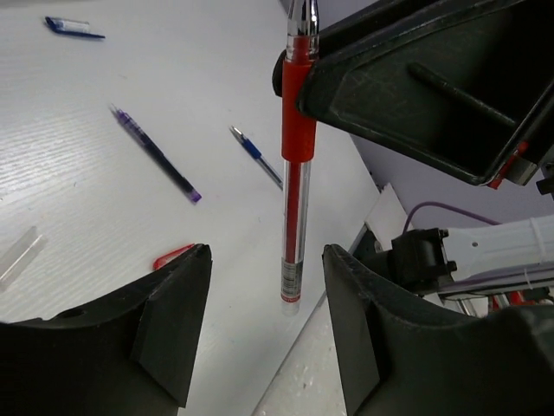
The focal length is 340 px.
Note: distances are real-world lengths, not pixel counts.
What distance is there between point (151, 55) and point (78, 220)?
212 mm

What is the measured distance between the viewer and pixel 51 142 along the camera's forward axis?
0.887 feet

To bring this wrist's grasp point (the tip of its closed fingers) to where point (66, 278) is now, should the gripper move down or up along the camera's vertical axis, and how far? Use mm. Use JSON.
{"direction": "down", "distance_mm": 33}

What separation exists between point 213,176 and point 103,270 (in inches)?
6.37

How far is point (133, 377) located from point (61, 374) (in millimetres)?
22

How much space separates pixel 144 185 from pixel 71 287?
0.367 ft

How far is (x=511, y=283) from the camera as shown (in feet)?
2.217

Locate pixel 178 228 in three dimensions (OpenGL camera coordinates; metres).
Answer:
(-0.100, -0.015, -0.335)

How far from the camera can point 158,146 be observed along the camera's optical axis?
0.346m

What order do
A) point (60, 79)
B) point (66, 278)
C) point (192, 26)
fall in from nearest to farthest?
point (66, 278) → point (60, 79) → point (192, 26)

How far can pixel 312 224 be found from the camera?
0.507 m

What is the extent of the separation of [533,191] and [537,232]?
0.307 m

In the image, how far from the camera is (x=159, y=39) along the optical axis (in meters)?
0.392

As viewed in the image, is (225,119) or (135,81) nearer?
(135,81)

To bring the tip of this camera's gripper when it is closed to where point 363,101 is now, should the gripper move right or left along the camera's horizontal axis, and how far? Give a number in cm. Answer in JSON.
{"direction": "right", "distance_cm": 3.1}

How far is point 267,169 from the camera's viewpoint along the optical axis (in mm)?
465

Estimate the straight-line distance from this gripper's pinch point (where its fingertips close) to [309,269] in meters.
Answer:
0.328

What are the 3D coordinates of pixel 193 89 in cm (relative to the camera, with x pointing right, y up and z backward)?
(-10.4, 14.9, -40.7)

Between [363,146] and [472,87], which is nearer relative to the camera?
[472,87]

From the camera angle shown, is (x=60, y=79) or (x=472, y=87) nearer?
(x=472, y=87)

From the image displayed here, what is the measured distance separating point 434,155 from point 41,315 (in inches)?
10.36

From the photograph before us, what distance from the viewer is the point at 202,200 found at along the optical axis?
0.367 metres

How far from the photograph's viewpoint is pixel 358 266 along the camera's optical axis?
11.2 cm

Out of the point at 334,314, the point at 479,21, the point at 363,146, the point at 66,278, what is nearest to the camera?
the point at 479,21

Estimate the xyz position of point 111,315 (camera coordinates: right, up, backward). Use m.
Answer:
(-0.036, -0.022, -0.073)

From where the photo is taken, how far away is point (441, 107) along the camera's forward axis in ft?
0.368

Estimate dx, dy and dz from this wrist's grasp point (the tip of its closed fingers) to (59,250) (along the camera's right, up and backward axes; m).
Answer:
(-0.159, -0.012, -0.102)
